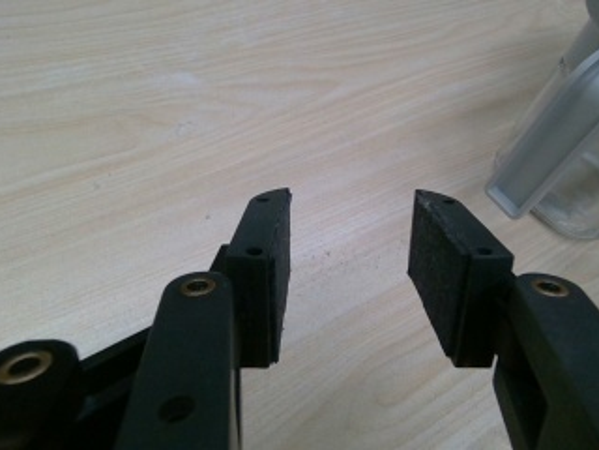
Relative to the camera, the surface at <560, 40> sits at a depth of 334 millimetres.
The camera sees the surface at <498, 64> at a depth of 298 millimetres.
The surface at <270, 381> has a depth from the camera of 149 millimetres.
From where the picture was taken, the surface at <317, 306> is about 168 millimetres away.
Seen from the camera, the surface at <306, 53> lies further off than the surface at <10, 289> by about 114 millimetres.
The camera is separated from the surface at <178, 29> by 272 millimetres.
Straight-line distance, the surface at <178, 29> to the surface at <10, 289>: 192 millimetres.
